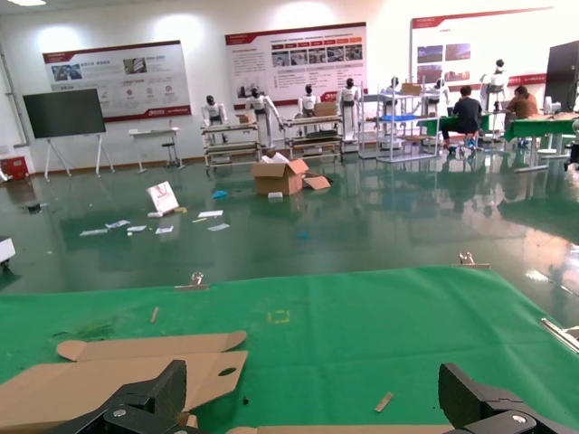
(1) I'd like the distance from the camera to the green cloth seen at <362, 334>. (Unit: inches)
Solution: around 22.2 inches
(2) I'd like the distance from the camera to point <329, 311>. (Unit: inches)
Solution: around 25.2 inches
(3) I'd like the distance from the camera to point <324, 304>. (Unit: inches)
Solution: around 26.1 inches
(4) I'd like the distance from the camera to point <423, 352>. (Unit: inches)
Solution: around 20.2 inches
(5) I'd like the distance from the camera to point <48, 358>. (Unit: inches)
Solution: around 22.4 inches
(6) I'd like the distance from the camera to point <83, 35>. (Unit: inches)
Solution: around 229.0 inches
